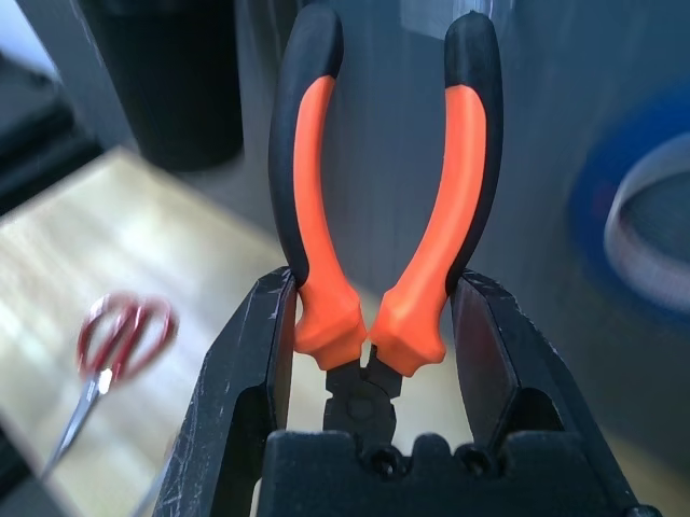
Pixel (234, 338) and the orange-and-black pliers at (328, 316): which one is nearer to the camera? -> pixel (234, 338)
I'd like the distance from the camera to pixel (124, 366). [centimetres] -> 40.9 cm
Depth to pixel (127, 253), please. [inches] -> 20.3 in
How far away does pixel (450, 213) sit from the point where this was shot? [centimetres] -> 11.0 cm
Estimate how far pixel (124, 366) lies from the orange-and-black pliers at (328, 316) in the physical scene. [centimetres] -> 36.8 cm
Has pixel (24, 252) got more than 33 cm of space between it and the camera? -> yep
